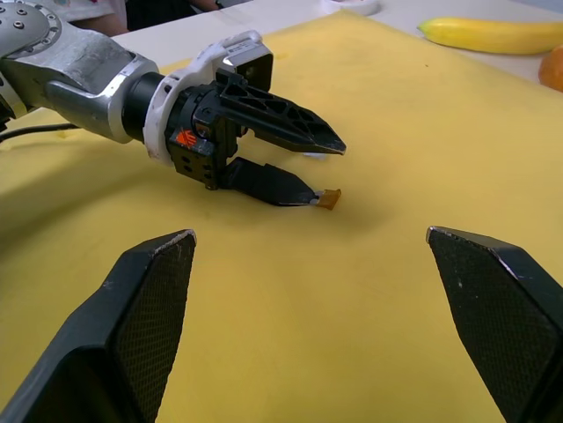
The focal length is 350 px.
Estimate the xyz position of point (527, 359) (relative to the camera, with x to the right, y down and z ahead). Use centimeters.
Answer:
(4.5, 2.7, 6.3)

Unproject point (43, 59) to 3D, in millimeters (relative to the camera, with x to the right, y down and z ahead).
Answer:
(-145, -92, 210)

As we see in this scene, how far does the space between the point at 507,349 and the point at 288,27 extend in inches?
20.51

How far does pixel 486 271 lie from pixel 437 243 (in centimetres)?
2.5

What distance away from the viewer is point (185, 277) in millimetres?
93

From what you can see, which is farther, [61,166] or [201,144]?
[61,166]

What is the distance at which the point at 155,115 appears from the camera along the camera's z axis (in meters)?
0.210

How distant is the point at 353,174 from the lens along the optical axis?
0.262 m

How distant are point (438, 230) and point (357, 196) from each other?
0.147 meters

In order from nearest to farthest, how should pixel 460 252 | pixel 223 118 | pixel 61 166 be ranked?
1. pixel 460 252
2. pixel 223 118
3. pixel 61 166

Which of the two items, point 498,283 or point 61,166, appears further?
point 61,166

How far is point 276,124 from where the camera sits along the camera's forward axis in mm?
194

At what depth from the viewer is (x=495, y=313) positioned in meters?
0.071

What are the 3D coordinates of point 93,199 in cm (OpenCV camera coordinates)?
(-14.1, -0.8, 26.0)

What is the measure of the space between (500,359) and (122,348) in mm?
73

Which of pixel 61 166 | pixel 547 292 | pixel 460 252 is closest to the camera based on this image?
pixel 547 292

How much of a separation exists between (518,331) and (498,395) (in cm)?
1.6

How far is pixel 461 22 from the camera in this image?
467 millimetres

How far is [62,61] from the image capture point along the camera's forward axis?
0.212 metres

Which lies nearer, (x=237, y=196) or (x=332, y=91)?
(x=237, y=196)

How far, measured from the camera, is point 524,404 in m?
0.063

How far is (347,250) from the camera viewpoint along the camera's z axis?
8.43 inches
